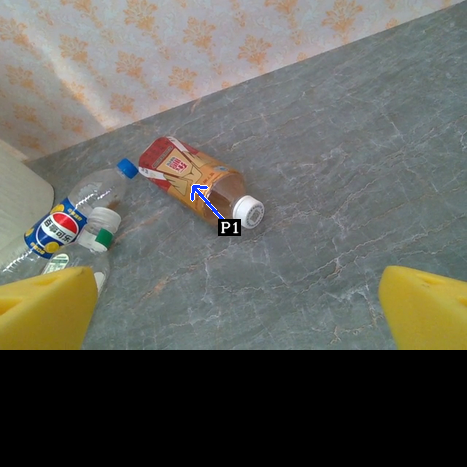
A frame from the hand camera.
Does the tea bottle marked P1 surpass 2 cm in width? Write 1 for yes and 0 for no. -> 1
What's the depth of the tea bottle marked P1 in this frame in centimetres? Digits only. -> 30
